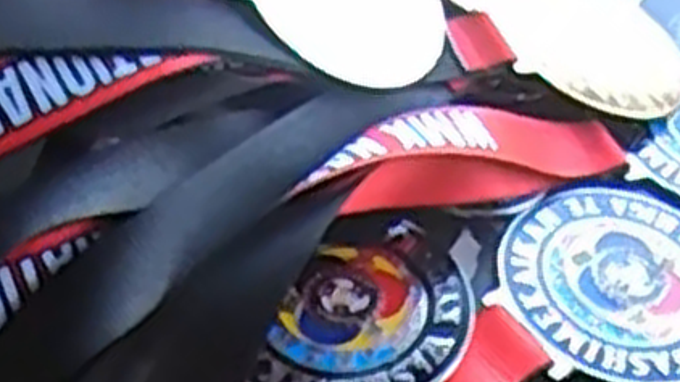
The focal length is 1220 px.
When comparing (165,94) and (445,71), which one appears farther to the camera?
(445,71)

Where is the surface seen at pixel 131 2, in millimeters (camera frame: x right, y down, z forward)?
(-60, -55, 349)

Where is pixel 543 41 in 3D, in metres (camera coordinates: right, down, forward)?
(0.070, -0.052, 0.419)

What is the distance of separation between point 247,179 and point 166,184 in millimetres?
24

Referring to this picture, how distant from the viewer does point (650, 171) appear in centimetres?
40.6

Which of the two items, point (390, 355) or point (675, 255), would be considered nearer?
point (390, 355)

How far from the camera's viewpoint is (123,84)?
1.092 ft

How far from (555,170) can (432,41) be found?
58 mm

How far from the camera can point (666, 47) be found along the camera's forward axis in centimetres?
44.3

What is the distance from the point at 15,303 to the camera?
0.32 metres

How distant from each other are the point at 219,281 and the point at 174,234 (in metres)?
0.02

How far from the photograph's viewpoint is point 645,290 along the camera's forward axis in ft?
1.21

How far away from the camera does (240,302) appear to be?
0.33m

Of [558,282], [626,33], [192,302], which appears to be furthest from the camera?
[626,33]

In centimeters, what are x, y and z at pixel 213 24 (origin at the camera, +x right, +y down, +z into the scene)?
(-3.8, -4.9, 35.9)

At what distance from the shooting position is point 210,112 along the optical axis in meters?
0.35

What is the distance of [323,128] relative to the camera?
1.195ft

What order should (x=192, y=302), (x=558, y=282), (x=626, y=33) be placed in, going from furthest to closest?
1. (x=626, y=33)
2. (x=558, y=282)
3. (x=192, y=302)

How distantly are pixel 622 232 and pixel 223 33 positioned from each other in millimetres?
140

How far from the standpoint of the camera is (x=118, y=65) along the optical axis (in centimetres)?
33.3

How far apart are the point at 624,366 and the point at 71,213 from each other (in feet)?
0.53

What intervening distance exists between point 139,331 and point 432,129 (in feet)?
0.35

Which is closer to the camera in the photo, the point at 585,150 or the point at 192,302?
the point at 192,302
